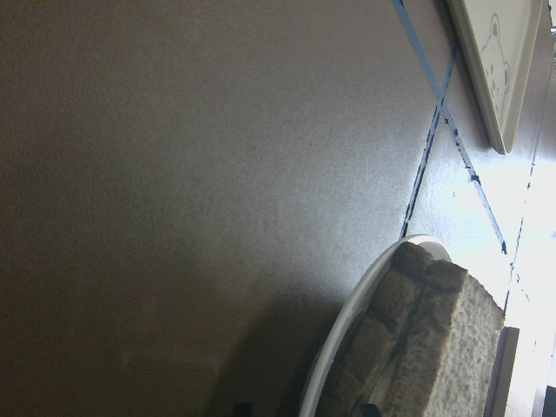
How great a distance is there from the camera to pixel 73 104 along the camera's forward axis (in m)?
0.110

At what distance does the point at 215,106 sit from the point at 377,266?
9.9 centimetres

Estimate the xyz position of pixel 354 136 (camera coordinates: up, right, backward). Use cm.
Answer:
(4.1, 4.1, -22.2)

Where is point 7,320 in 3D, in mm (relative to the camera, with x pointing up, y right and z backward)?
(-28, -69, -103)

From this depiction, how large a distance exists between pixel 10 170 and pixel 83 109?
25 mm

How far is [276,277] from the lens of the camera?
7.20 inches

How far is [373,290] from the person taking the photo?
0.189 metres

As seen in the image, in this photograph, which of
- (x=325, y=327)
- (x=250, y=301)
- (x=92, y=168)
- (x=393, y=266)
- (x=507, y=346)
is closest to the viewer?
(x=92, y=168)

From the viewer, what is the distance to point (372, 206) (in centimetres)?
24.6

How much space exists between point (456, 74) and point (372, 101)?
14.5 centimetres

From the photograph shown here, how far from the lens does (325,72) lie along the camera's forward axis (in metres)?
0.197

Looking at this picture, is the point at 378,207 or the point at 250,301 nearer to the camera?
the point at 250,301

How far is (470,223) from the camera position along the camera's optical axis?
40.5 centimetres

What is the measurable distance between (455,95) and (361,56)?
0.156 m

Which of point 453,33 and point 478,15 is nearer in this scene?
point 453,33

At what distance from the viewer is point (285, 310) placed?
190mm

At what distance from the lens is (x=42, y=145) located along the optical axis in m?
0.105

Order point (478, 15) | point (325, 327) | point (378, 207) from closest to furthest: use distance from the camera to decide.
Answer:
1. point (325, 327)
2. point (378, 207)
3. point (478, 15)

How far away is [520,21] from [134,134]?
0.533m

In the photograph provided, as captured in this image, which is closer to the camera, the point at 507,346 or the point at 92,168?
the point at 92,168

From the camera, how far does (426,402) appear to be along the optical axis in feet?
0.539

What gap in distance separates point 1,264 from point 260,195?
0.094 m

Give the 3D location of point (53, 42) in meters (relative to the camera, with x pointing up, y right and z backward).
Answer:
(0.044, -0.059, -0.105)
